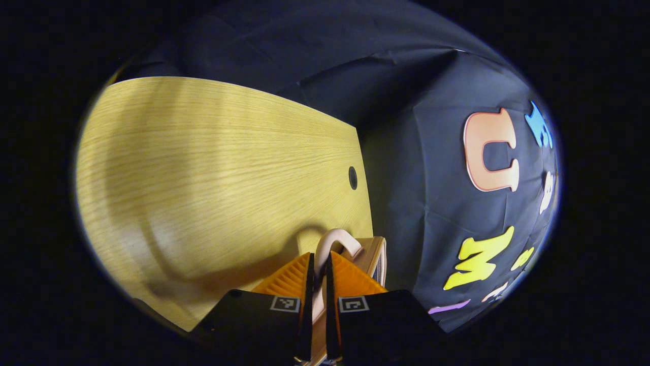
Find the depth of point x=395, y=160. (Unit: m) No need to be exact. 0.39 m
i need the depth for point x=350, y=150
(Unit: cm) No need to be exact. 32 cm
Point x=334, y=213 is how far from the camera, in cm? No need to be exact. 22 cm
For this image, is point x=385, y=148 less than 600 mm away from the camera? yep
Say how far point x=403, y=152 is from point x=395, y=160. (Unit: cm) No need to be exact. 4 cm
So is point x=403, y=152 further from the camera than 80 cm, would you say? nope
